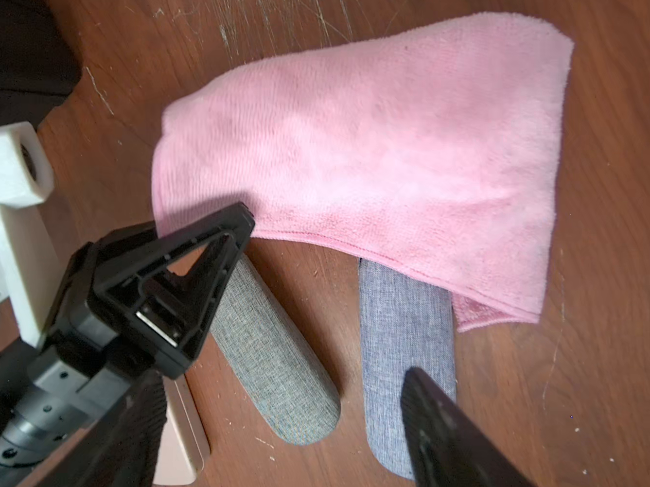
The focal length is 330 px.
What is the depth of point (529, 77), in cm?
16.5
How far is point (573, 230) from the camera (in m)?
0.198
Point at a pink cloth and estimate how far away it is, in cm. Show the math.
Position in the image: (383, 148)
Opposite edges: (161, 138), (555, 179)
Apparent span = sqrt((555 - 161)**2 + (179 - 138)**2) = 396 px
Physical span ~ 21.5 cm
Distance from the camera = focal length * physical span / apparent span = 330 * 21.5 / 396 = 17.9 cm
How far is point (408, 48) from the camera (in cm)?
17.6
